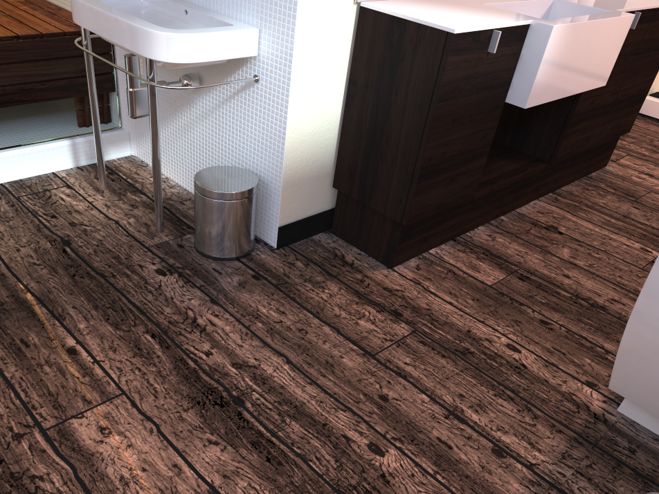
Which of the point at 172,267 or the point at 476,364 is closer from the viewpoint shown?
the point at 476,364

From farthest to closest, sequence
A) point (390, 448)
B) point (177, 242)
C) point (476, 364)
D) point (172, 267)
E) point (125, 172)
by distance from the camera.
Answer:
point (125, 172), point (177, 242), point (172, 267), point (476, 364), point (390, 448)

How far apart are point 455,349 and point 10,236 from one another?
158 centimetres

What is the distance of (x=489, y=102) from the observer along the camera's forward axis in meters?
2.07

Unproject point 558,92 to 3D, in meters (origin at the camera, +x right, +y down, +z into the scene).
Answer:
(0.82, -0.55, 2.21)

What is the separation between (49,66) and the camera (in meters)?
2.42

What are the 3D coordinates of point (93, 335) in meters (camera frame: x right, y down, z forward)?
(-0.69, 0.26, 1.77)

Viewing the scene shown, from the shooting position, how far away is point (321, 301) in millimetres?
2033

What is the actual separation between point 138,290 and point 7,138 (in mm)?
982

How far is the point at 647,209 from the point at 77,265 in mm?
2543

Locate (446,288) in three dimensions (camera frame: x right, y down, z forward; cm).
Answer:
(42, 15, 218)

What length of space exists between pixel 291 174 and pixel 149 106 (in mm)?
512

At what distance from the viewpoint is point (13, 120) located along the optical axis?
7.93 ft

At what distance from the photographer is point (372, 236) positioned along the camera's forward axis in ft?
7.42

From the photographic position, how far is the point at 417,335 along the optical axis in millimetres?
1939

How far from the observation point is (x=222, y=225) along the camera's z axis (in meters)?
2.08

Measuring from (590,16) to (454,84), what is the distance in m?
0.71

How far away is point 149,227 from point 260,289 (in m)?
0.56

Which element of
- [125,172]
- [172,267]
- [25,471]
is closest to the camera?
[25,471]

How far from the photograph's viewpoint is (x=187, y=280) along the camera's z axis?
2.05m

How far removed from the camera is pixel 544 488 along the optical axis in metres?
1.50

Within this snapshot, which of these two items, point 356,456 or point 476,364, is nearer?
point 356,456
